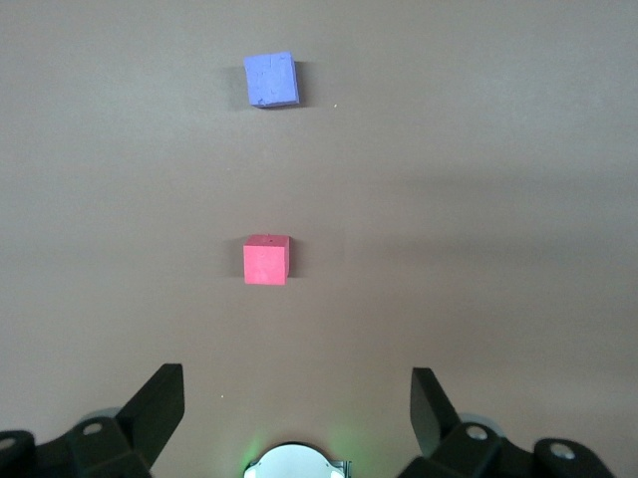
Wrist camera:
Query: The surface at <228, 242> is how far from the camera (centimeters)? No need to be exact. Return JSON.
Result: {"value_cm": 62}
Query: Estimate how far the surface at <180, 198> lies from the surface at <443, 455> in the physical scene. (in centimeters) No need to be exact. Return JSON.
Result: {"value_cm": 57}
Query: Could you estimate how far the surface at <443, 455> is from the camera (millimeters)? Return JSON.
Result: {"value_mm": 96}
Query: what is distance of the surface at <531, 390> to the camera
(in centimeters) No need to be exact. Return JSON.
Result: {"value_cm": 68}
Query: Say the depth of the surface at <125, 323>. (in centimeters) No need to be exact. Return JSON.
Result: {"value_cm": 66}
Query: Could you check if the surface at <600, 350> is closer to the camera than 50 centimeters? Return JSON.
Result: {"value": false}
